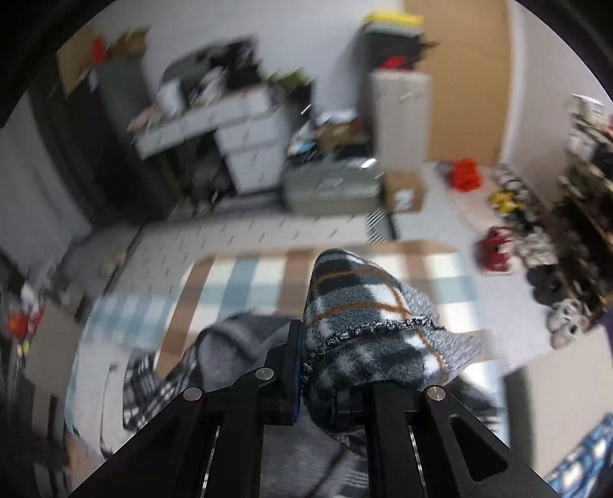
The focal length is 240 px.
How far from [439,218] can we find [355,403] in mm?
1298

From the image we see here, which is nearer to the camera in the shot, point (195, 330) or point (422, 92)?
point (195, 330)

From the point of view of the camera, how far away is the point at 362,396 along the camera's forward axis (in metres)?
0.071

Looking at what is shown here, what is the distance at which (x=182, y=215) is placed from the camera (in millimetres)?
1569

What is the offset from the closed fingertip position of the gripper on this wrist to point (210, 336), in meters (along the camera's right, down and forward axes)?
(-0.160, 0.075, 0.202)

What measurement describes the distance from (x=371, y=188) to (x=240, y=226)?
764 mm

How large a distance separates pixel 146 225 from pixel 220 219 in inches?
33.05

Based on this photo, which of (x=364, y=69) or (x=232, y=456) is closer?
(x=232, y=456)

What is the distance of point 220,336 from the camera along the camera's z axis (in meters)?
0.337

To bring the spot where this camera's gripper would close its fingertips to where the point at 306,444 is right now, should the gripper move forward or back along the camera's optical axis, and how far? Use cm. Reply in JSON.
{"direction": "forward", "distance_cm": 13.4}

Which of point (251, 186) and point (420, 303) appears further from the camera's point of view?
point (251, 186)

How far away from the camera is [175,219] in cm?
154.3

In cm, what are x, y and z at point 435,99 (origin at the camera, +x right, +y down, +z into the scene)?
(82.7, -111.7, 114.5)

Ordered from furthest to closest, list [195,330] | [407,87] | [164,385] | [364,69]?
[364,69]
[407,87]
[195,330]
[164,385]

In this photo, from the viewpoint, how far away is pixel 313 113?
1.168 m

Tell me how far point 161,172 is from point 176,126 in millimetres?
544

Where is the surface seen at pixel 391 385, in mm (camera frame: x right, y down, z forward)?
(27, 41, 70)

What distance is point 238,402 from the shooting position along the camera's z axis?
63mm

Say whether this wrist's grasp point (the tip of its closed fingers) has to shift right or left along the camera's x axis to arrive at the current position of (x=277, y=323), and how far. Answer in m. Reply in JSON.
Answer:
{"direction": "left", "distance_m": 0.059}

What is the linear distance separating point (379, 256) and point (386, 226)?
2.386 feet

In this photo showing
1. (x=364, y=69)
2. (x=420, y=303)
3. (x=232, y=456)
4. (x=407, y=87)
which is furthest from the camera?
(x=364, y=69)

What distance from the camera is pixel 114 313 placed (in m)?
0.579

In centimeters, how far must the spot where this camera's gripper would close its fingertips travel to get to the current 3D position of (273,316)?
27.1

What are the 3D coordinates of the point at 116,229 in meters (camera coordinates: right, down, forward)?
(-1.941, -0.348, 1.715)

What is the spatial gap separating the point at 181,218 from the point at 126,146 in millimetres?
705

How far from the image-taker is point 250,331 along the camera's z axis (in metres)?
0.352

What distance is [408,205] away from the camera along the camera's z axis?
1155 millimetres
